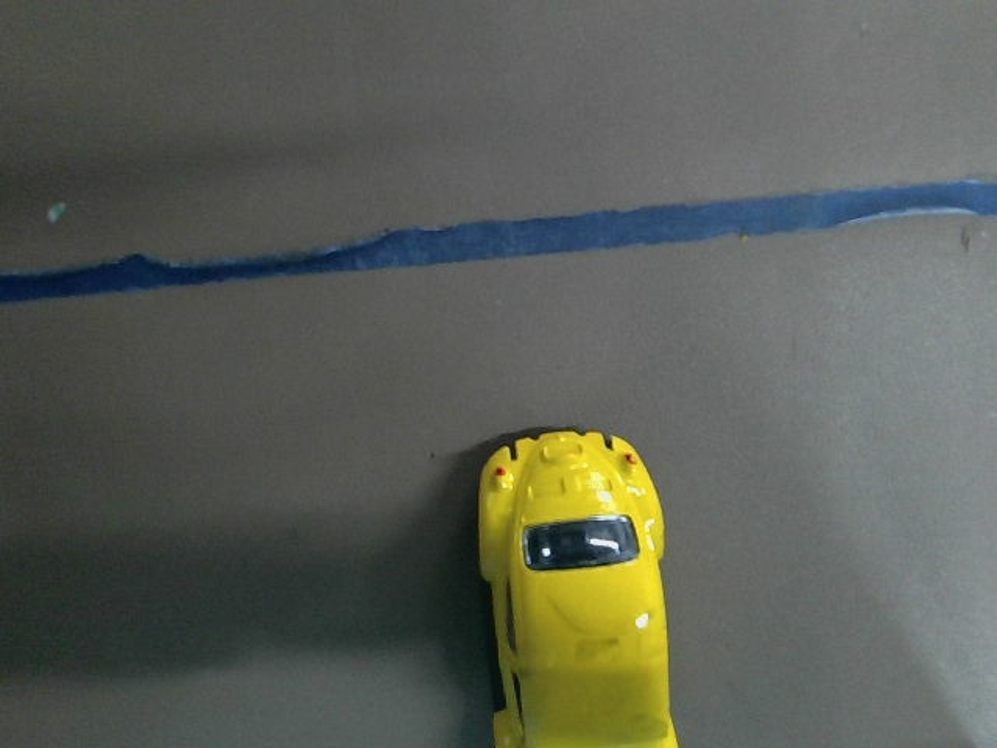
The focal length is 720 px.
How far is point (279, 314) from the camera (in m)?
0.184
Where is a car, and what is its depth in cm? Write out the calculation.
Location: (569, 507)
Edges: (491, 596), (662, 586)
Apparent size = sqrt((662 - 491)^2 + (596 - 586)^2) = 171 px
Physical size: about 4.0 cm
Distance from the camera = focal length * physical size / apparent size = 720 * 4.0 / 171 = 16.8 cm
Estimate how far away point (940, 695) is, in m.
0.211
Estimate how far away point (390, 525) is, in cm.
19.3
